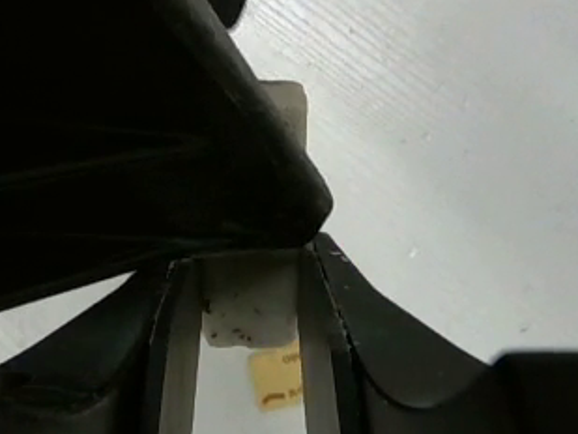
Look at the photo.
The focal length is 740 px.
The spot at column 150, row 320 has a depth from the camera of 9.6 centimetres.
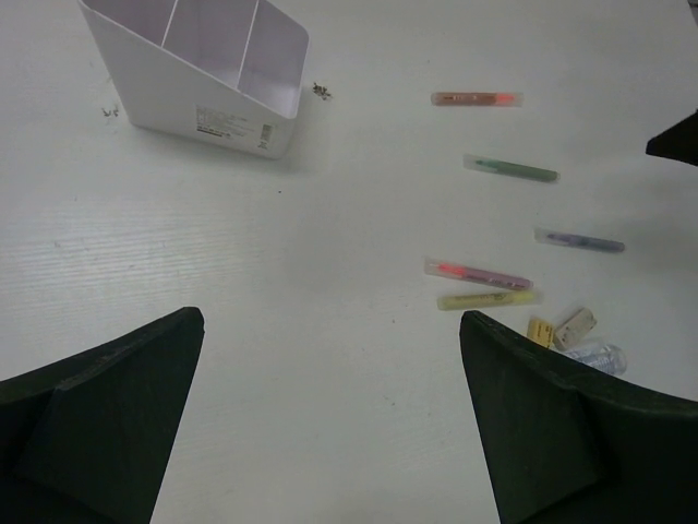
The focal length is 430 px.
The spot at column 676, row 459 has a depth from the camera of 5.3 centimetres.
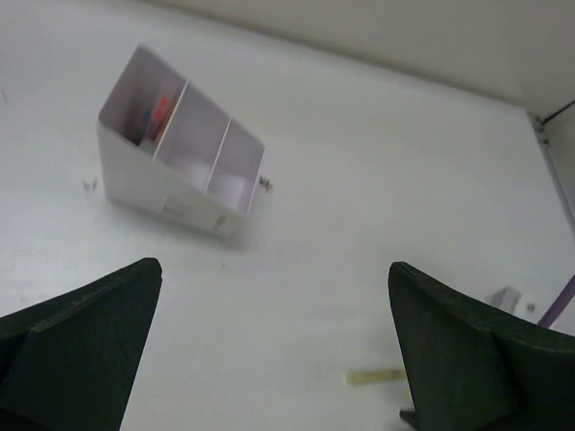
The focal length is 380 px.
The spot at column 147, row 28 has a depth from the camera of 50.8 centimetres.
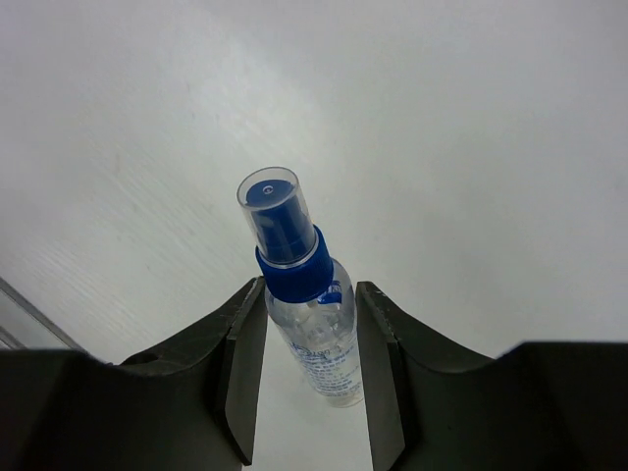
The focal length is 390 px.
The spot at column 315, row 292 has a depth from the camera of 12.1 centimetres.
